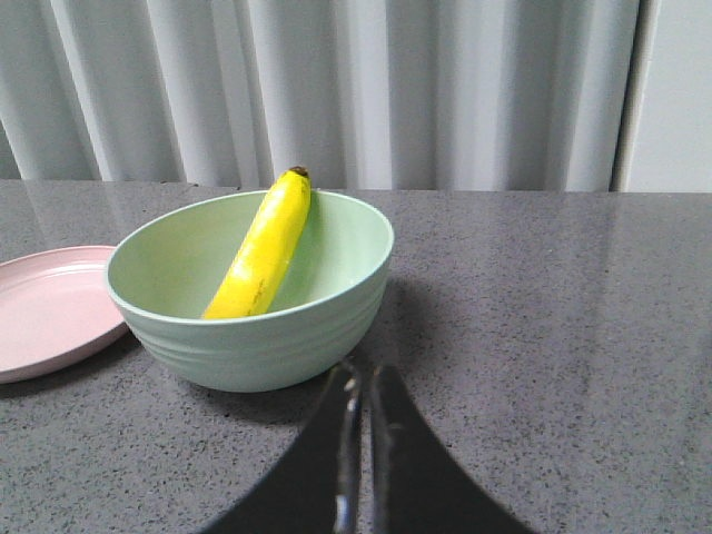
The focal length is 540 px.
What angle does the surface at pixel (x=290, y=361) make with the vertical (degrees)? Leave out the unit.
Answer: 20
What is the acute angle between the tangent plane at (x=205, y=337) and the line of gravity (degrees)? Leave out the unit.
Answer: 11
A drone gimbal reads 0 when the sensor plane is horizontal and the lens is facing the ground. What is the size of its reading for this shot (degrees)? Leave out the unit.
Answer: 61
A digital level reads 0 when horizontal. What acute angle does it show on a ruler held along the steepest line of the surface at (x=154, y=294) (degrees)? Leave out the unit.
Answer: 70
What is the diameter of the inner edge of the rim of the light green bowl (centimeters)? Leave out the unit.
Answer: 18.9
